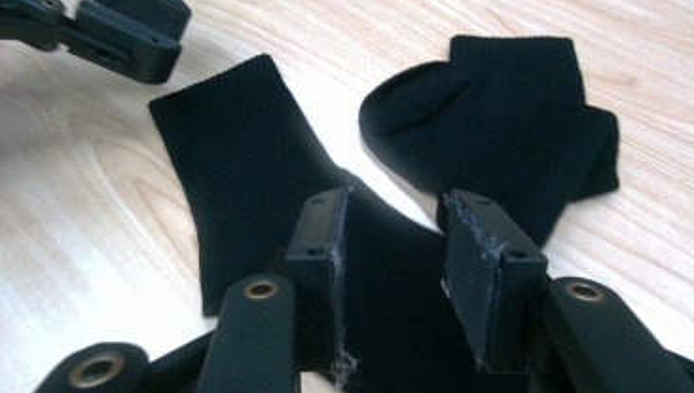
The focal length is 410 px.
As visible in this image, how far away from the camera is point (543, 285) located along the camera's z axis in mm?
72

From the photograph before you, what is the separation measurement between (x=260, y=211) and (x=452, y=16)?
177 mm

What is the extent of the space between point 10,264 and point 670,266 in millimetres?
303

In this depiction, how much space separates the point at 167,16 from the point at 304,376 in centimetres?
17.6

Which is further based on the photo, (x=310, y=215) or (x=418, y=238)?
(x=418, y=238)

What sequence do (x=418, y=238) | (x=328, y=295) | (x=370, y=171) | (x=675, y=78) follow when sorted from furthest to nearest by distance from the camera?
1. (x=675, y=78)
2. (x=370, y=171)
3. (x=418, y=238)
4. (x=328, y=295)

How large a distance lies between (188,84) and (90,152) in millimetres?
66

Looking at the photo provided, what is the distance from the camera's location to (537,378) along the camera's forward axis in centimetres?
6.9

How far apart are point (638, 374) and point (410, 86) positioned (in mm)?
193

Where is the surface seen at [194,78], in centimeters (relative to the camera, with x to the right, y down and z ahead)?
(-9.1, -7.0, 25.0)

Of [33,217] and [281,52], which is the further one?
[281,52]

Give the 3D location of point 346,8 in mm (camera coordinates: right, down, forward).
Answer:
(0, -124, 274)

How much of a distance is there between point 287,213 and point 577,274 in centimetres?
13.4

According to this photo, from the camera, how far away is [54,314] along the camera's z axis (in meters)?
0.18

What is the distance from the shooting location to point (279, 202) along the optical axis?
0.20 m

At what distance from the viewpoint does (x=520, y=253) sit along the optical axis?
74mm

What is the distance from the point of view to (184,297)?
0.18 meters

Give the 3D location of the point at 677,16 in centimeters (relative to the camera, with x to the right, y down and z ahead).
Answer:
(20.8, -11.3, 25.5)

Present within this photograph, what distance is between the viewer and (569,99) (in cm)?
21.9

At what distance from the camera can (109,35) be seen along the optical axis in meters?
0.17

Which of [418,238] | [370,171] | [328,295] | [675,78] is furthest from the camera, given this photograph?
[675,78]

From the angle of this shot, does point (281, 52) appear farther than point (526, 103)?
Yes

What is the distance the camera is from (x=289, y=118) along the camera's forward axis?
8.88 inches
